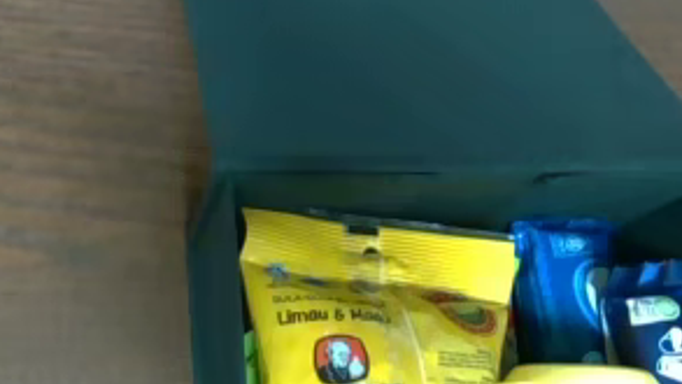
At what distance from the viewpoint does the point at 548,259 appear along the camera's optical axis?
326 millimetres

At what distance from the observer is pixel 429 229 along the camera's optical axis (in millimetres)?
297

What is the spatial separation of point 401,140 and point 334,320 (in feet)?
0.23

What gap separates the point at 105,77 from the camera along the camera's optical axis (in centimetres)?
33.0

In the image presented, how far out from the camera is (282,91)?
0.916ft

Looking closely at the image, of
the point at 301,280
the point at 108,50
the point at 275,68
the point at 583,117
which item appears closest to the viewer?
the point at 301,280

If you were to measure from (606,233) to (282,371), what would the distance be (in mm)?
168

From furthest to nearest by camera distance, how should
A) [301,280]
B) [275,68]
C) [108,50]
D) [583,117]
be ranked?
[108,50] → [583,117] → [275,68] → [301,280]

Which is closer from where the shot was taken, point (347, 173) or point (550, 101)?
point (347, 173)

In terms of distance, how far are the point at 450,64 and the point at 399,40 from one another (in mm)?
23

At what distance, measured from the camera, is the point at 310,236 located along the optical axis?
275 mm

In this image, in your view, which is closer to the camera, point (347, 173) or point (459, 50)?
point (347, 173)

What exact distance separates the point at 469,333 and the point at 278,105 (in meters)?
0.10

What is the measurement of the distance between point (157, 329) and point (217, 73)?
0.10m

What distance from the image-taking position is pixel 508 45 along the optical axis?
0.34 metres

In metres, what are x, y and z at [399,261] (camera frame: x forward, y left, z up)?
(0.286, -0.021, -0.026)

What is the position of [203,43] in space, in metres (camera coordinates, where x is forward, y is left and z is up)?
(0.291, 0.053, 0.056)

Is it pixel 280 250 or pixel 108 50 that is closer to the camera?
pixel 280 250

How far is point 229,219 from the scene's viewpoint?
0.798 ft

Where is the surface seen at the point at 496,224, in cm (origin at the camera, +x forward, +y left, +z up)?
(33.1, -6.4, -1.5)

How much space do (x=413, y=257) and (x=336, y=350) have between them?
0.06 meters

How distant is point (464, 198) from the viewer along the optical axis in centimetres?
29.7

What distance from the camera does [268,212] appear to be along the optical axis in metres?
0.27
